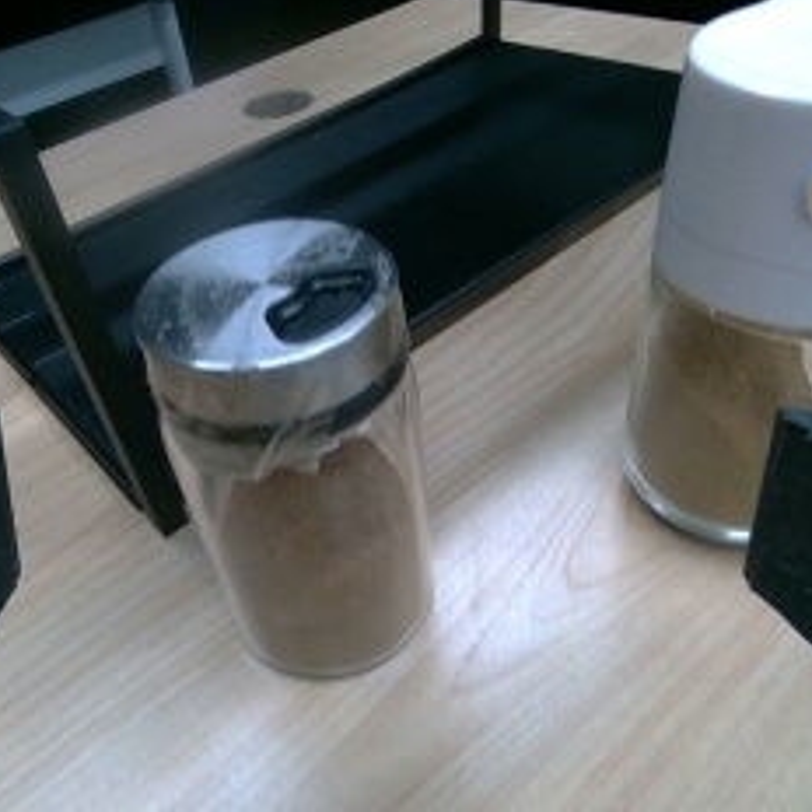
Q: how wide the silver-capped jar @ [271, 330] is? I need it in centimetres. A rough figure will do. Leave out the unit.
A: 5
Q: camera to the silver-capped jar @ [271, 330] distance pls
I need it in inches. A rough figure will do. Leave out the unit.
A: 5
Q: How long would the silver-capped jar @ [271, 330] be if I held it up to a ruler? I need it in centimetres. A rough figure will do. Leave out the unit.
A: 11
